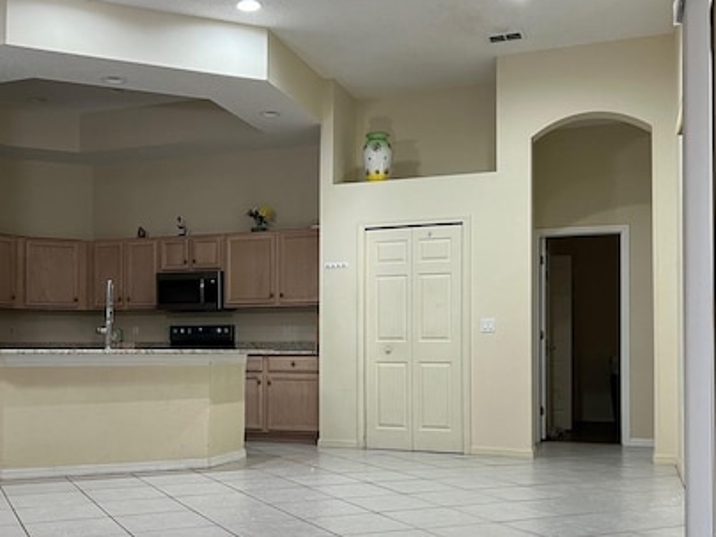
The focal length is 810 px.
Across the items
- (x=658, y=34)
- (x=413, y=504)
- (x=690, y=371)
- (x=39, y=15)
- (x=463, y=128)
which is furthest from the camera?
(x=463, y=128)

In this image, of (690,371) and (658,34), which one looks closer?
(690,371)

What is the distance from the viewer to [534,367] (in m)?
7.49

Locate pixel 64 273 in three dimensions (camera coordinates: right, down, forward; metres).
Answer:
(-3.30, 0.05, 8.85)

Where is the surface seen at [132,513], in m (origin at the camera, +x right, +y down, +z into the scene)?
(-1.24, 1.35, 4.29)

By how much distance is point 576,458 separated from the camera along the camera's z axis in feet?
23.3

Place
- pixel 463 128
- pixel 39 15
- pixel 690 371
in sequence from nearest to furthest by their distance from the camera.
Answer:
pixel 690 371 < pixel 39 15 < pixel 463 128

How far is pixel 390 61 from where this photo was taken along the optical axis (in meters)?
7.45

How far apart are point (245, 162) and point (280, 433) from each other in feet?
10.2

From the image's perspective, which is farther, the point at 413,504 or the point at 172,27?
the point at 172,27

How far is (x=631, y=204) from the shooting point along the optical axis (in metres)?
8.29

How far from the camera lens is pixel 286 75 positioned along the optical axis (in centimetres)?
693

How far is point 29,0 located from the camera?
18.5 feet

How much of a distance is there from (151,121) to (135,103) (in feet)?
0.86

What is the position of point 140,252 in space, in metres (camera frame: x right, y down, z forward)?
(-2.42, -0.18, 8.88)

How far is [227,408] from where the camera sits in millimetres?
6325

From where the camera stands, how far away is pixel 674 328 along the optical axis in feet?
22.0

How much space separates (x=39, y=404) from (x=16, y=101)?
13.7 feet

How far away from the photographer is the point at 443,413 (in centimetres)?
732

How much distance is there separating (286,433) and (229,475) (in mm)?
2343

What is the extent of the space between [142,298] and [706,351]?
6630mm

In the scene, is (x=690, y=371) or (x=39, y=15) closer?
(x=690, y=371)

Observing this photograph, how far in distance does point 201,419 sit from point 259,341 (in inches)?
112
